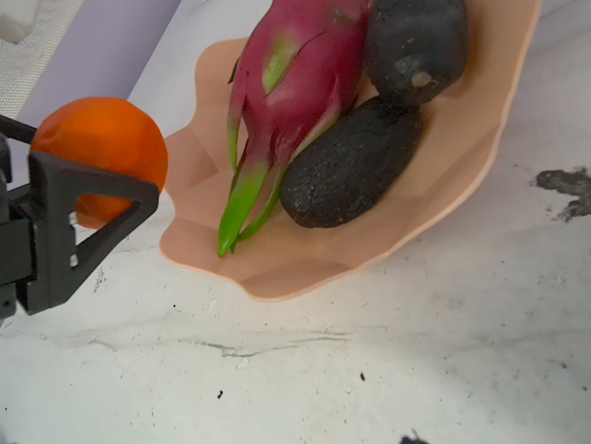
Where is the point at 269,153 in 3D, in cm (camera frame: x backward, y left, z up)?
(-27.1, 2.0, 4.2)

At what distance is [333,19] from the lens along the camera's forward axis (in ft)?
0.85

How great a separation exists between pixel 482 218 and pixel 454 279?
3.6 centimetres

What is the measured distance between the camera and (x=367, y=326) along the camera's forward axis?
249 millimetres

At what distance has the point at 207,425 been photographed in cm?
26.5

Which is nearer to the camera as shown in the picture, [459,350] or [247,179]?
[459,350]

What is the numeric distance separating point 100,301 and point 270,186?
0.787 ft

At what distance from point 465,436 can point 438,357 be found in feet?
0.12

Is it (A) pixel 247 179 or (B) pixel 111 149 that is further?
(A) pixel 247 179

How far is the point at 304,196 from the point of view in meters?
0.25

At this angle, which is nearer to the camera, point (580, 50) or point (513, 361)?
point (513, 361)

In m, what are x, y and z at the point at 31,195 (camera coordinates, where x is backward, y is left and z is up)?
(-0.154, 0.116, 0.011)

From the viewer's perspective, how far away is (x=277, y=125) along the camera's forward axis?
26.6cm

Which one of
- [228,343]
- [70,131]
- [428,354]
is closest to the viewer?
[70,131]

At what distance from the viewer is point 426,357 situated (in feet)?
0.75

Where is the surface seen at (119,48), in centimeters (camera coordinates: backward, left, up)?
(-56.2, 26.6, 24.4)

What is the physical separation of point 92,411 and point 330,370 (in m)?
0.23

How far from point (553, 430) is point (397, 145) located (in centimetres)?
14.6

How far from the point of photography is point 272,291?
0.22 metres

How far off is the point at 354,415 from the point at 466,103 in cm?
16.7

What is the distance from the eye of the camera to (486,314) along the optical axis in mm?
226

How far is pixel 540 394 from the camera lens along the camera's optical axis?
0.20 meters

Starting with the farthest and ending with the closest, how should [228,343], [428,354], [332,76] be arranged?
[228,343] > [332,76] > [428,354]
